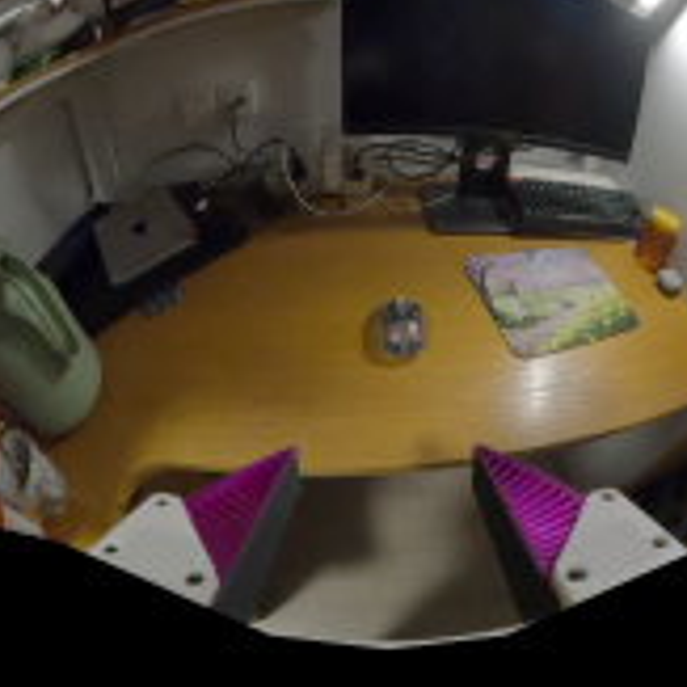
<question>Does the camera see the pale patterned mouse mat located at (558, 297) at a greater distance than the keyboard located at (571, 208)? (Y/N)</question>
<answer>N</answer>
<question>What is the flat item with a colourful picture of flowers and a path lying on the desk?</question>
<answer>It is a mouse mat.</answer>
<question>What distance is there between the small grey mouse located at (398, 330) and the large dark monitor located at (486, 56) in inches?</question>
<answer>approximately 17.4 in</answer>
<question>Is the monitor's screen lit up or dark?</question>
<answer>Dark</answer>
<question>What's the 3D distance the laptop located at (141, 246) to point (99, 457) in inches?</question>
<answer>approximately 14.9 in</answer>
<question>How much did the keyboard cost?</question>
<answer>Can't tell from the photo</answer>
